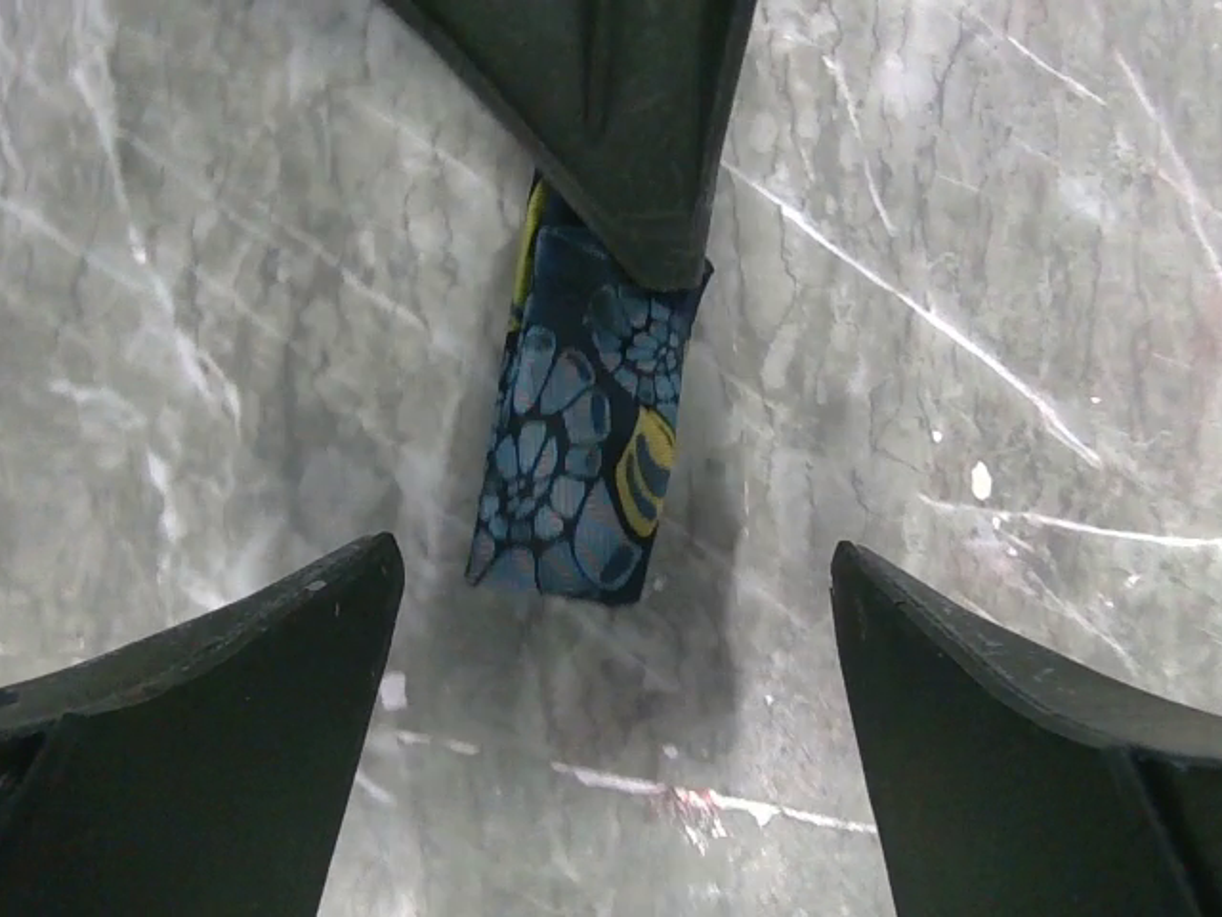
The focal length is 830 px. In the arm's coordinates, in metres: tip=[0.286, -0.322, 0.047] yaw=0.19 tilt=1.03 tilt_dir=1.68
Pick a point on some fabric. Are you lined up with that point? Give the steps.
Fabric: at (596, 344)
Where the gripper would land, going straight down: (606, 562)
Gap right in the picture ≈ -0.003 m
Gap up in the picture ≈ 0.043 m
Picture right, in the arm's axes = (cos(yaw), sin(yaw)) = (cos(0.19), sin(0.19)) = (0.982, 0.189)
Picture up, in the arm's axes = (-sin(yaw), cos(yaw)) = (-0.189, 0.982)
Move = gap right * picture right + gap up * picture up = -0.003 * (0.982, 0.189) + 0.043 * (-0.189, 0.982) = (-0.011, 0.042) m
Target = tip + move = (0.286, -0.322) + (-0.011, 0.042) = (0.275, -0.280) m
Distance to move = sqrt((-0.011)^2 + 0.042^2) = 0.043 m
Lined up (within 0.02 m)? 0.043 >= 0.02, so no
